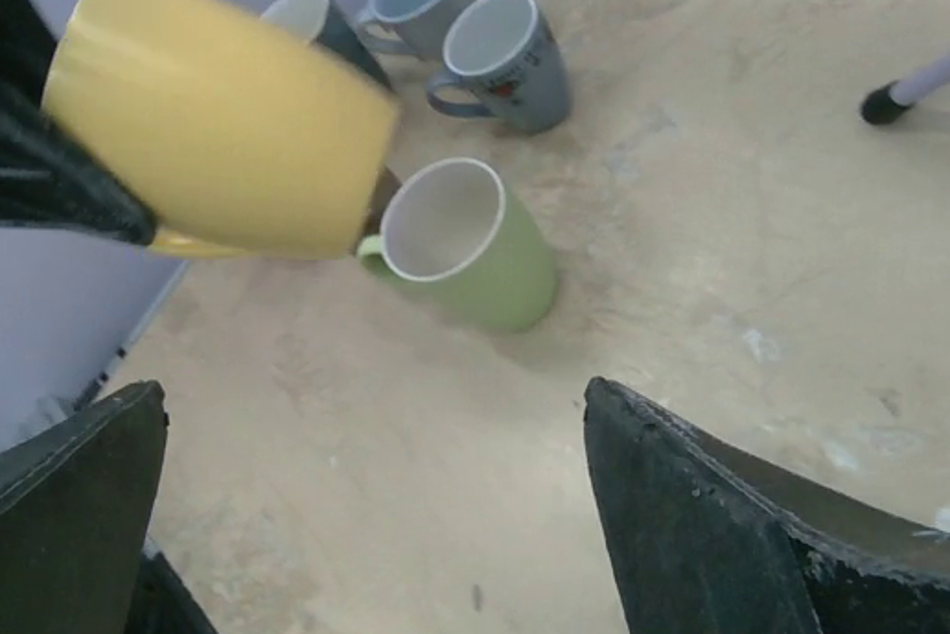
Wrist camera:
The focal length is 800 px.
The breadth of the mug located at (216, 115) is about 10 cm.
